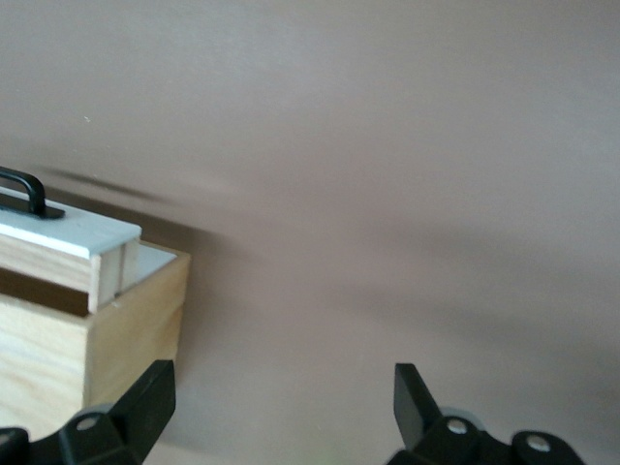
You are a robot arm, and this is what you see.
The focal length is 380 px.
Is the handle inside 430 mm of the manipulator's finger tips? Yes.
